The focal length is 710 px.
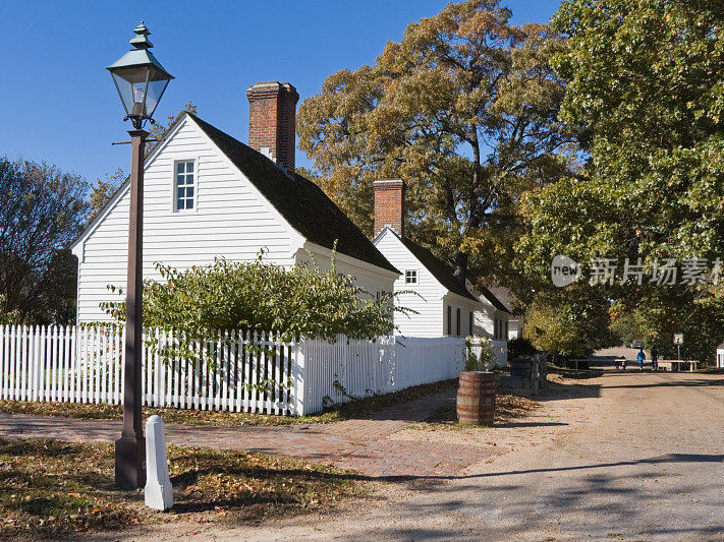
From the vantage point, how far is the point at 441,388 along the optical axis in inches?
851

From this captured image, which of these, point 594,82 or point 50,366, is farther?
point 594,82

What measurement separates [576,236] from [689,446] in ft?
41.0

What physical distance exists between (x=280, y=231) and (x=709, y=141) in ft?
39.0

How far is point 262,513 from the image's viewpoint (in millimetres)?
7062

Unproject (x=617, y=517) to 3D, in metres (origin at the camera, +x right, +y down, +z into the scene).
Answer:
(2.46, 2.37, 6.76)

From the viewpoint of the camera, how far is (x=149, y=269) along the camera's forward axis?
1844cm

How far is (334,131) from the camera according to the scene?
4465cm

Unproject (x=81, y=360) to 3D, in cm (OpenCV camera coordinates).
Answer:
(-568, 182, 1438)

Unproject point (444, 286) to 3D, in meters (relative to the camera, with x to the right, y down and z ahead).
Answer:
(3.80, 0.70, 32.43)

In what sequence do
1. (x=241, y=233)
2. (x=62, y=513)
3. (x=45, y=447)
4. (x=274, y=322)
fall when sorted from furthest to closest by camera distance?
(x=241, y=233) > (x=274, y=322) > (x=45, y=447) > (x=62, y=513)

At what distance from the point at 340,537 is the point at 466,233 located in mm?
32880

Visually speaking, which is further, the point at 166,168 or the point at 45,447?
the point at 166,168

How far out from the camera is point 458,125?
3832 cm

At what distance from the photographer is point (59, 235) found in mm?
38744

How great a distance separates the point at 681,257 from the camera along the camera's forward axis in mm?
19903

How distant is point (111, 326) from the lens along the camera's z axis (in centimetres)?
1478

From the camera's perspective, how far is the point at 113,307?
47.6 ft

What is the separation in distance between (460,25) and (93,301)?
28.5 m

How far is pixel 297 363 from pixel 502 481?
5469mm

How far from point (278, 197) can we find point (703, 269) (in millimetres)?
14002

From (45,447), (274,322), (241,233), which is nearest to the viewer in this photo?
(45,447)

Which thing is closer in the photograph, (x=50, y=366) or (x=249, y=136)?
(x=50, y=366)
